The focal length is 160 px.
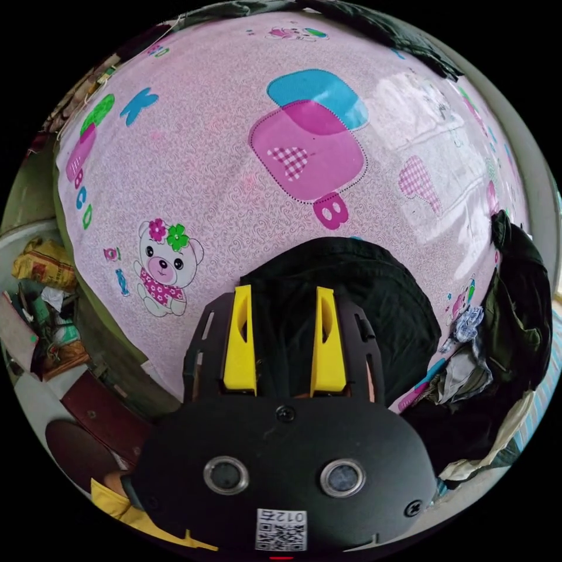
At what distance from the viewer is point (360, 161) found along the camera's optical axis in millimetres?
186

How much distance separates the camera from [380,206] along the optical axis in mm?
207

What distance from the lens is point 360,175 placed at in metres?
0.193

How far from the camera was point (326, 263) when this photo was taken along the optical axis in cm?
22.3

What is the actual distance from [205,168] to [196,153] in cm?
3.3

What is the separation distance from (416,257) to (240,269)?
0.301 metres

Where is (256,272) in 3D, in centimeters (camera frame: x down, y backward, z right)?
(-2.0, -22.8, -3.8)

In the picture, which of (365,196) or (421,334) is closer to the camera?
(365,196)

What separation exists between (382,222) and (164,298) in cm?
37.1

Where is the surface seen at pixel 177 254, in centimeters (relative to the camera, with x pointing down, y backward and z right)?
(-4.8, -21.3, -15.8)

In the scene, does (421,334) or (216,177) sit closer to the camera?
(216,177)

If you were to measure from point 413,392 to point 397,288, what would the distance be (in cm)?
47.8

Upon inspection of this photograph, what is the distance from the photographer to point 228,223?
20.6cm

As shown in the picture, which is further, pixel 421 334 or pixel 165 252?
pixel 421 334

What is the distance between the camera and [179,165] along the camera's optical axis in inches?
6.78

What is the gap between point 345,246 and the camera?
8.50 inches

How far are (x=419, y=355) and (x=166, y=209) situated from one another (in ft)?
1.943

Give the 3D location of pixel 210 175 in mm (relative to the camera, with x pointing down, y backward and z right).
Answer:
(-154, -183, -100)

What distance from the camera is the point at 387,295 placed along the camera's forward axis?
0.237m

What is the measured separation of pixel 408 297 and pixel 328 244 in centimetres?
18.6

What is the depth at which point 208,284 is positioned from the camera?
230 mm
